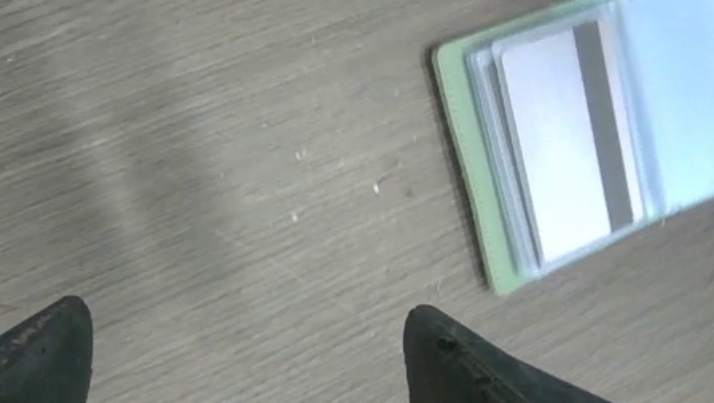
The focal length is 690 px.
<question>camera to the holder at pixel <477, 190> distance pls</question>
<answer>28.0 centimeters</answer>
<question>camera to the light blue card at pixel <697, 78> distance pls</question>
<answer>31.0 centimeters</answer>
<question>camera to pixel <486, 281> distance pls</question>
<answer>29.5 centimeters</answer>
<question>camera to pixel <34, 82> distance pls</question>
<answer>21.3 centimeters</answer>
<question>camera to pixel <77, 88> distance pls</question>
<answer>21.9 centimeters</answer>
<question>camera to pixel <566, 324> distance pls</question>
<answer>31.5 centimeters</answer>
